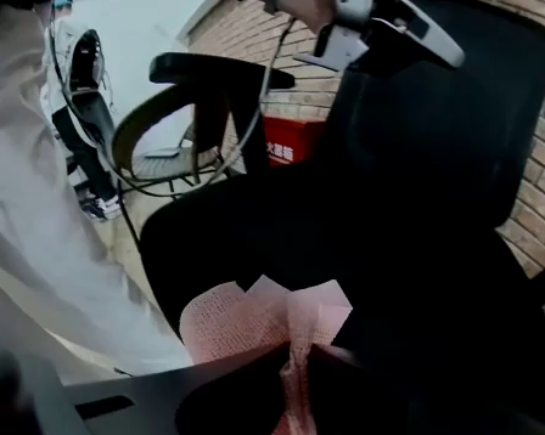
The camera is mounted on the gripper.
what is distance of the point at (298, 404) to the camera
7.4 centimetres
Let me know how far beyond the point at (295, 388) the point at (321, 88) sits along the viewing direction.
61.9 centimetres
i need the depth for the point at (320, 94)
71.1 centimetres
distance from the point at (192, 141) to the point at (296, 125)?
33.6 centimetres
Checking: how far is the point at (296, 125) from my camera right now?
59.1 centimetres
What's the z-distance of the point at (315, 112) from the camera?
76.3 centimetres
